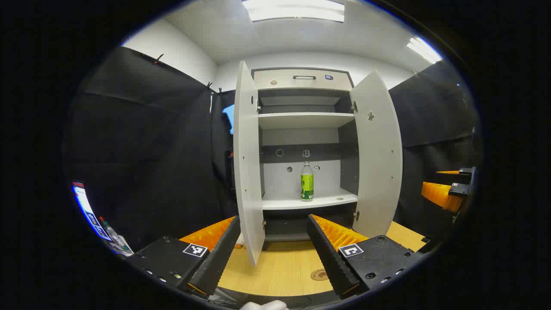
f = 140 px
| real distance the small round disc at x=340, y=199 to the spot at x=268, y=190 | 354 mm |
| real distance the spot at x=170, y=137 to the spot at x=297, y=227 | 962 mm |
| real distance the spot at x=195, y=153 to the spot at x=283, y=196 | 718 mm |
| real distance the spot at x=273, y=252 to the spot at x=356, y=224 | 386 mm |
| depth at the small round disc at x=340, y=199 | 567 mm |
| the spot at x=195, y=153 camera distance | 900 mm |
